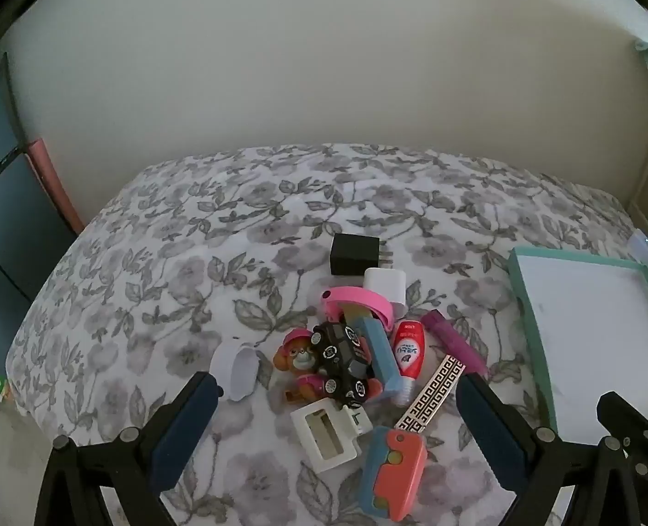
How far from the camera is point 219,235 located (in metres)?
0.39

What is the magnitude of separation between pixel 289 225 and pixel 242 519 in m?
0.34

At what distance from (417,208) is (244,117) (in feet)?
1.54

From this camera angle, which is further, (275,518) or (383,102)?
(383,102)

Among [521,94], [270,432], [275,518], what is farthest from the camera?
[521,94]

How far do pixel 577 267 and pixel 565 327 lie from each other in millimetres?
105

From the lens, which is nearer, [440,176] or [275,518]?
[275,518]

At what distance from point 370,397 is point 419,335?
7.0cm

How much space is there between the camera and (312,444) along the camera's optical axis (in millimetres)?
169

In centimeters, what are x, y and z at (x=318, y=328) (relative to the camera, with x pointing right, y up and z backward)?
(-0.4, -5.2, -22.2)

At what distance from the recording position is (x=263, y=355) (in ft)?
0.84

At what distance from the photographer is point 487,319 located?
0.811ft

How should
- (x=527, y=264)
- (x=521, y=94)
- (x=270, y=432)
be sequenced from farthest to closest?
(x=521, y=94) → (x=527, y=264) → (x=270, y=432)

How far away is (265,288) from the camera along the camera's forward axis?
1.022 feet

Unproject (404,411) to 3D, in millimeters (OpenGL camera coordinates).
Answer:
(66, -121, -201)

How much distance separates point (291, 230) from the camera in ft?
1.22

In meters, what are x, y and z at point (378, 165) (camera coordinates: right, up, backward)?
(0.094, 0.172, -0.470)

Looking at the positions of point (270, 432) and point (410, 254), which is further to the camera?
point (410, 254)

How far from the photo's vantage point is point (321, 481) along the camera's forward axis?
0.557 ft

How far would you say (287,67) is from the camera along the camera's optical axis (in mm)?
490

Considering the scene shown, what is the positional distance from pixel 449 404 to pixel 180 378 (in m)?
0.26

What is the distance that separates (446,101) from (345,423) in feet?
1.85

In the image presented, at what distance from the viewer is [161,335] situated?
0.928 ft
